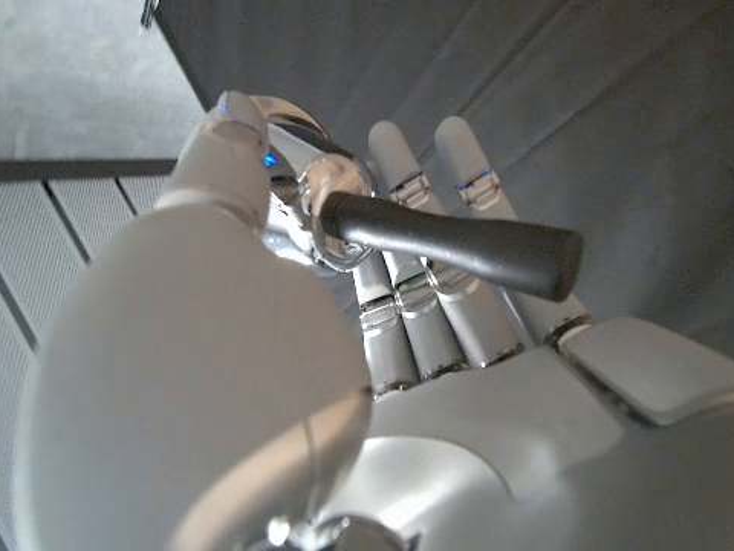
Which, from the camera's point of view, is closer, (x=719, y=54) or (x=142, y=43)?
(x=719, y=54)

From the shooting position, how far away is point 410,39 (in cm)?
50.8

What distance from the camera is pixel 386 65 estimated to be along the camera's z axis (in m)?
0.54

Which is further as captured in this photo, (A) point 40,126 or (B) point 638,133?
(A) point 40,126

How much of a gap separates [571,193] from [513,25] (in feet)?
0.69

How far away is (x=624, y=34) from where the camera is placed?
1.196 feet

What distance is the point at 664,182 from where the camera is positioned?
371 millimetres

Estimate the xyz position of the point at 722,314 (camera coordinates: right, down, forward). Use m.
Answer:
(0.424, 0.043, 0.363)

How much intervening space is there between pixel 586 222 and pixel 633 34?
0.20 meters

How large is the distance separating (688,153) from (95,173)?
1.27 meters

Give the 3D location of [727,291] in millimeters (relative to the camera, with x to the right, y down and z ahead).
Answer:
(422, 17, 357)

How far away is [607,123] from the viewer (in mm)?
391

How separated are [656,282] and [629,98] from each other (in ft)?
0.68

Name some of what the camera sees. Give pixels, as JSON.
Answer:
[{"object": "black handle", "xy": [453, 244]}]

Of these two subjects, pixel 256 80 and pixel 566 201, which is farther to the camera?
pixel 256 80

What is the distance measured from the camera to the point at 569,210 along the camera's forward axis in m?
0.43

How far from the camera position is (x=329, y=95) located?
616mm

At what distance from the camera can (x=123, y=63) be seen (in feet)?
2.97
